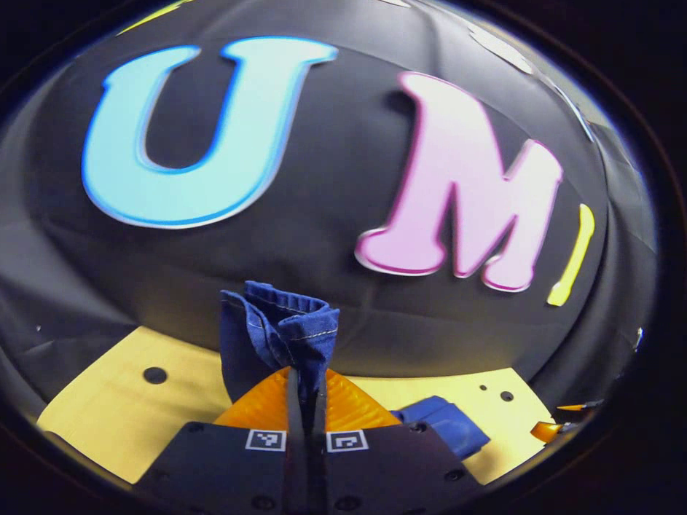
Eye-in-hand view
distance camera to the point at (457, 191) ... 26.6 cm.
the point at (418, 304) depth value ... 35.4 cm.
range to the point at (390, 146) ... 23.4 cm.
